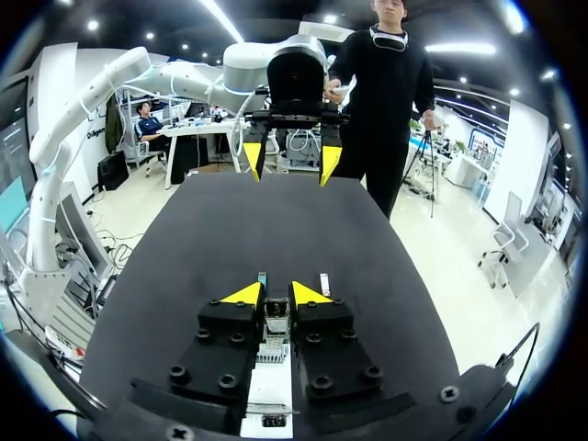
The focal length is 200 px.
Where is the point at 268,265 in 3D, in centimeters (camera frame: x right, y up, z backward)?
(-2.9, -10.1, -37.3)

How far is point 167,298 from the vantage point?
0.289 meters

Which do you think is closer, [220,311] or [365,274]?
[220,311]

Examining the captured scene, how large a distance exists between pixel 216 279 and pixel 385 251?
37.3cm

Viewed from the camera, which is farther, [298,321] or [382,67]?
[382,67]

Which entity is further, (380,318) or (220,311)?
(380,318)

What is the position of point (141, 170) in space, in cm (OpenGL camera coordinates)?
(-253.1, 78.7, -272.0)

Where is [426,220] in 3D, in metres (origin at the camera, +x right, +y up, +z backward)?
(1.736, -0.078, -1.886)

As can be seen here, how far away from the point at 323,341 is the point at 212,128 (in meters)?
2.063

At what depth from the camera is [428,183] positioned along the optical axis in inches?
106.96

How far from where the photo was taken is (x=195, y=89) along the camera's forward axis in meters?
0.363

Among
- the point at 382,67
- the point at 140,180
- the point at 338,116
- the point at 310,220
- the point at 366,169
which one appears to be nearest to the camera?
the point at 338,116

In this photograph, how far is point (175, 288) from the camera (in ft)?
1.010

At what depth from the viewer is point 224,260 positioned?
0.378 meters

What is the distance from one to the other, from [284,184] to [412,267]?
464 millimetres

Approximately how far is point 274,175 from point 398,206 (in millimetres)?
2033

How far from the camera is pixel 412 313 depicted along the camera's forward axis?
10.56 inches

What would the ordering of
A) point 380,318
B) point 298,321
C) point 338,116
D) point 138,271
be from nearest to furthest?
point 298,321 → point 338,116 → point 380,318 → point 138,271

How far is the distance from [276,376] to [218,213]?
0.416 metres

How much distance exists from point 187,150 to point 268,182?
195.8 cm

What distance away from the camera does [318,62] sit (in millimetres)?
166

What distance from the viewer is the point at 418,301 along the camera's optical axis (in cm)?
28.7

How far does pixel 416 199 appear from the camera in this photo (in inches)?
89.88
